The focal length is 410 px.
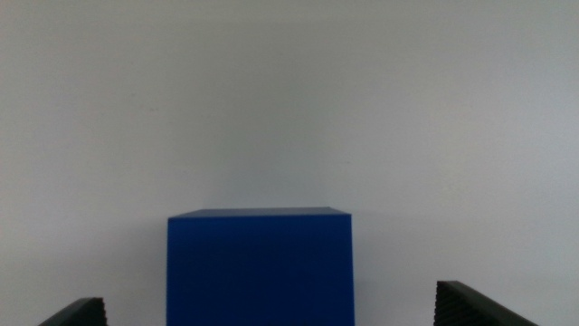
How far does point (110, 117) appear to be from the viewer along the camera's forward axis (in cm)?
16.3

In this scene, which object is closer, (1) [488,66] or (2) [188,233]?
(2) [188,233]

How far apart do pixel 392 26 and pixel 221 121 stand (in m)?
0.078

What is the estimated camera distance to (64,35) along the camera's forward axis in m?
0.165

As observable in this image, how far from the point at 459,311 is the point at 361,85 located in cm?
9.1

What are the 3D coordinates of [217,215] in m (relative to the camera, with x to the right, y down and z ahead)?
(-0.027, 0.018, 0.144)

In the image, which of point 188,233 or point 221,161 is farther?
point 221,161

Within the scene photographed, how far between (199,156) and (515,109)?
0.125 metres

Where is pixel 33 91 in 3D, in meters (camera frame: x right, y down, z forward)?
(-0.104, -0.030, 0.164)

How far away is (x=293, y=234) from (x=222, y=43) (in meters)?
0.083

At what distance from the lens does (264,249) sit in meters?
0.133

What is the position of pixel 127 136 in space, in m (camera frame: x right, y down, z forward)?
(-0.066, -0.012, 0.163)

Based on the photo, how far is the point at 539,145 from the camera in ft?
0.523

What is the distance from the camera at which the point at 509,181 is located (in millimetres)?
159

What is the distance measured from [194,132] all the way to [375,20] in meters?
0.085

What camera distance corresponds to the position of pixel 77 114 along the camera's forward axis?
6.43 inches

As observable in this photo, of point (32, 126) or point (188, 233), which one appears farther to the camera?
point (32, 126)

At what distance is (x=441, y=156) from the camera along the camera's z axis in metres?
0.161

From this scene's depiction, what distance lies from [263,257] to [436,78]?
0.097 meters

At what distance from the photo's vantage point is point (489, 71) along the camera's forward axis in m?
0.162

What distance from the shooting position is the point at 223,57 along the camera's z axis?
0.164m
